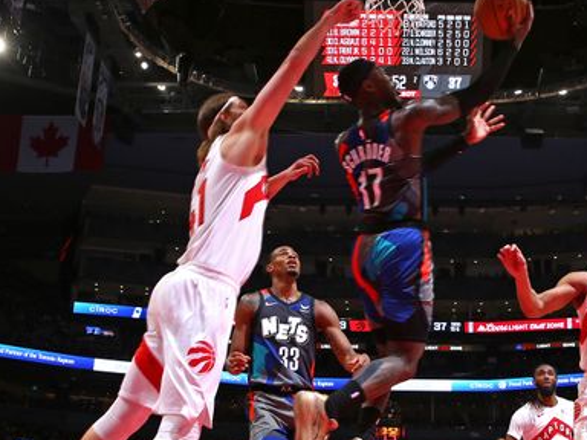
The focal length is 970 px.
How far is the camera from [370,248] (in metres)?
5.07

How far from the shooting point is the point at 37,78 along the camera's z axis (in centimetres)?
2742

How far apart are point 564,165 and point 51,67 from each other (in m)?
19.9

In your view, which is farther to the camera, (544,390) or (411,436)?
(411,436)

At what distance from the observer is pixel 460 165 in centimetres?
3694

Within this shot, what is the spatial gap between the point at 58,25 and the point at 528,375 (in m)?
22.7

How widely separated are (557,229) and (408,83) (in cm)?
2551

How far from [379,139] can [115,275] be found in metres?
32.6

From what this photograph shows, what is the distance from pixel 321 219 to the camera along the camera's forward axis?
38.3m

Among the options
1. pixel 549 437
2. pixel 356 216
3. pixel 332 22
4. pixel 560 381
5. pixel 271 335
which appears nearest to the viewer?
pixel 332 22

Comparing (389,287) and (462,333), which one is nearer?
(389,287)

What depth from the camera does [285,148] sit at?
1379 inches

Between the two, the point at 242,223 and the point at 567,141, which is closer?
the point at 242,223

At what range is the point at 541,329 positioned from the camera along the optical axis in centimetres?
3492

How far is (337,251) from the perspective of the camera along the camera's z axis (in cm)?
3741

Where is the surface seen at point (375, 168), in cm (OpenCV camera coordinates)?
(44, -27, 517)

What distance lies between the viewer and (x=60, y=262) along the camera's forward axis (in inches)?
1558

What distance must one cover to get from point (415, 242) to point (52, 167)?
60.3 ft

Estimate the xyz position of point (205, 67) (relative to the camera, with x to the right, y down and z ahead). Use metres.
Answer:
(-1.80, -3.15, 20.33)

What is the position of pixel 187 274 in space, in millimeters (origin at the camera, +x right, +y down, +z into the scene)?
(-475, 246, 4429)

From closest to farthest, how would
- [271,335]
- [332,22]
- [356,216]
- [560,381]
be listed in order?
[332,22], [271,335], [560,381], [356,216]

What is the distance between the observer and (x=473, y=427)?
38.2 meters

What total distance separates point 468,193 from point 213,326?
34686mm
